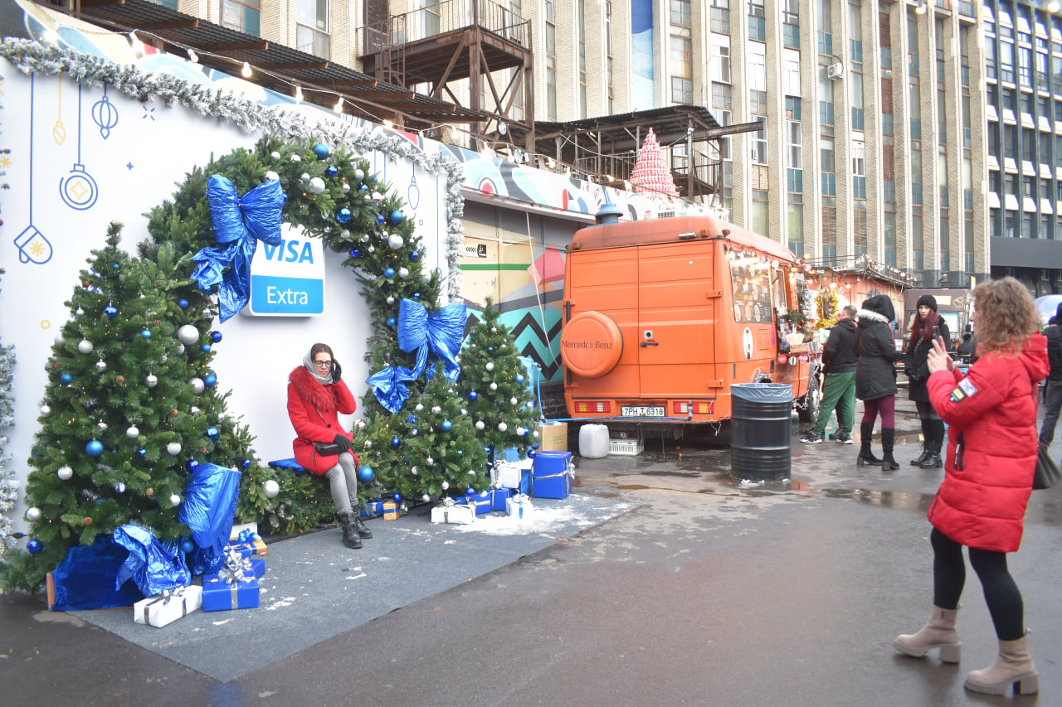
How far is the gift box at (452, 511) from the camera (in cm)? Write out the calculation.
Endpoints: (430, 511), (475, 513)
Real span ≈ 37.9 cm
Span in pixels = √((475 − 430)² + (513 − 511)²) = 45 px
Focal length ≈ 790 px
Distance = focal length × real span ÷ span in pixels = 790 × 37.9 ÷ 45 = 665.4 cm
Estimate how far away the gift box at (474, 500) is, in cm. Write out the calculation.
Endpoints: (455, 504), (492, 500)
Real span ≈ 33.5 cm
Span in pixels = √((492 − 455)² + (504 − 500)²) = 37 px
Distance = focal length × real span ÷ span in pixels = 790 × 33.5 ÷ 37 = 715.3 cm
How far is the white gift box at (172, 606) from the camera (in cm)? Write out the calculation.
Endpoints: (133, 619), (201, 595)
Real span ≈ 40.5 cm
Span in pixels = √((201 − 133)² + (619 − 595)²) = 72 px
Distance = focal length × real span ÷ span in pixels = 790 × 40.5 ÷ 72 = 444.4 cm
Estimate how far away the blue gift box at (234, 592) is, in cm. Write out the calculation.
Endpoints: (201, 597), (258, 591)
Real span ≈ 33.2 cm
Span in pixels = √((258 − 201)² + (597 − 591)²) = 57 px
Distance = focal length × real span ÷ span in pixels = 790 × 33.2 ÷ 57 = 460.1 cm
